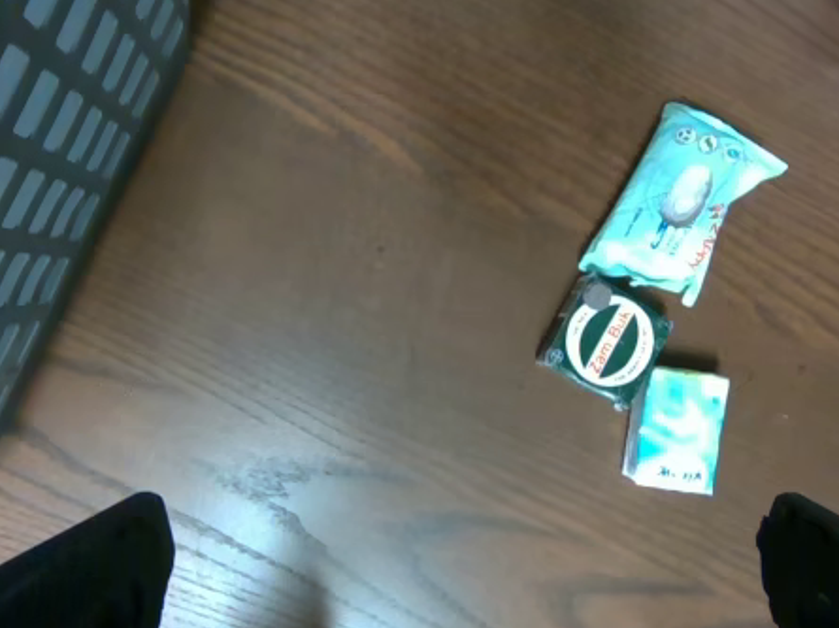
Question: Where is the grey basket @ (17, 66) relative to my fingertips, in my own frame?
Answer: Approximately 15.6 centimetres to the left, 5.7 centimetres up and 15.8 centimetres forward.

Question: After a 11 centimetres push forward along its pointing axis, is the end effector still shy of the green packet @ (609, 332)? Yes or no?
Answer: yes

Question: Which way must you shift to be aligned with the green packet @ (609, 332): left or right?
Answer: My answer: right.

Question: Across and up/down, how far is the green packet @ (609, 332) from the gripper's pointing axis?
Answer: To center the green packet @ (609, 332) on the tool axis, the gripper moves 9.1 centimetres to the right and 10.4 centimetres down.

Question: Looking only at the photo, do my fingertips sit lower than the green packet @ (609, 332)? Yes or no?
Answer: Yes.

